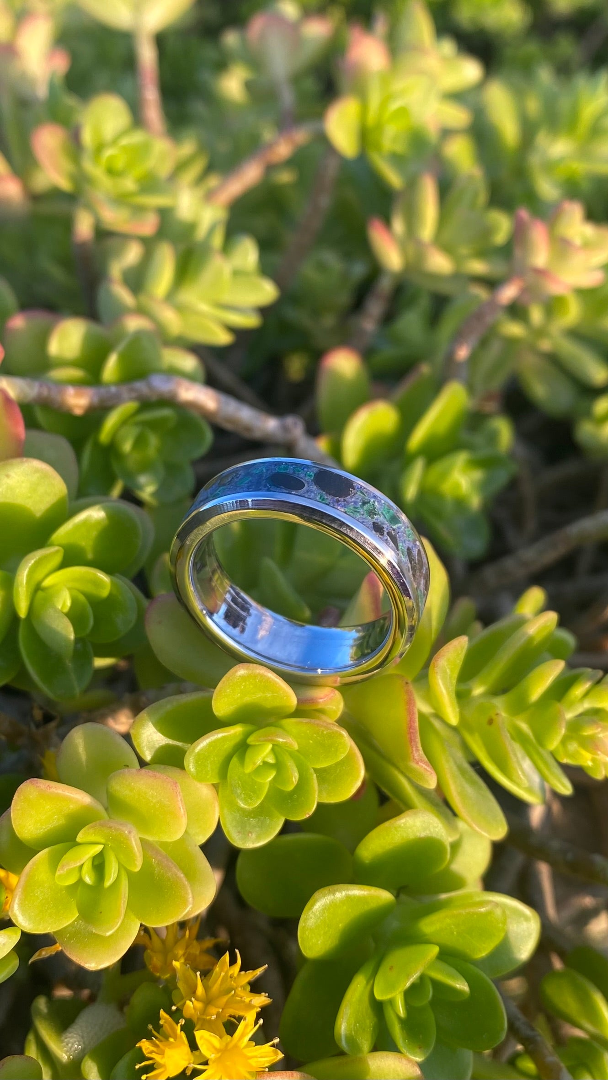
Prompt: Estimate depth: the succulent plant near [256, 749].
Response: 101 mm

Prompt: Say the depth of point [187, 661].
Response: 108 mm

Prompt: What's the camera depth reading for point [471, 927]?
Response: 100 mm

